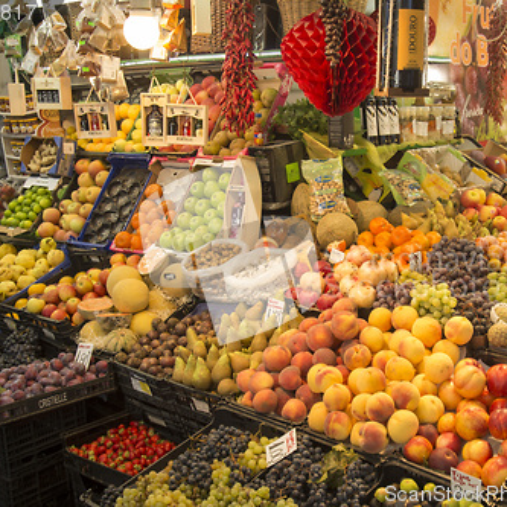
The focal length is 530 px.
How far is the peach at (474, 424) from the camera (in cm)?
212.5
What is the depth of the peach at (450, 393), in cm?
229.5
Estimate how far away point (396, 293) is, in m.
2.843
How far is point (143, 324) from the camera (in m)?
3.400
